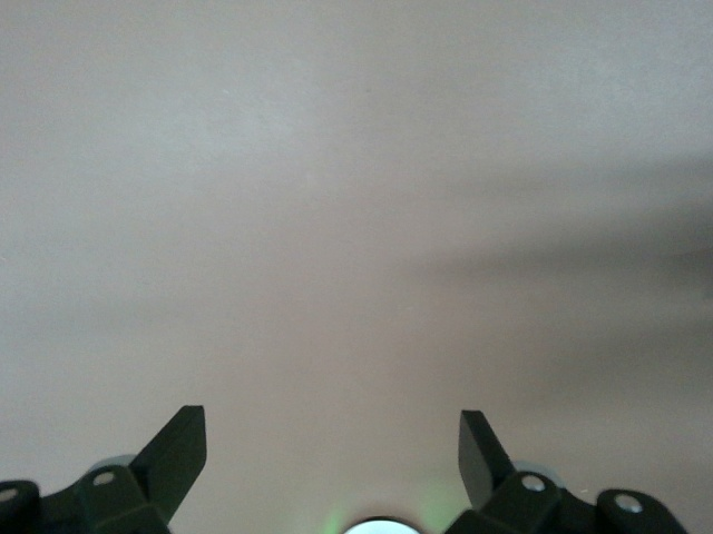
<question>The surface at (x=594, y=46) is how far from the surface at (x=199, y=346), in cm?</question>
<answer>60.7</answer>
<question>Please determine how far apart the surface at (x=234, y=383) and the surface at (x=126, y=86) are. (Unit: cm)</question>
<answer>40.5</answer>
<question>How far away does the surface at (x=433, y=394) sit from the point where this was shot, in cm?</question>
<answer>59.7</answer>
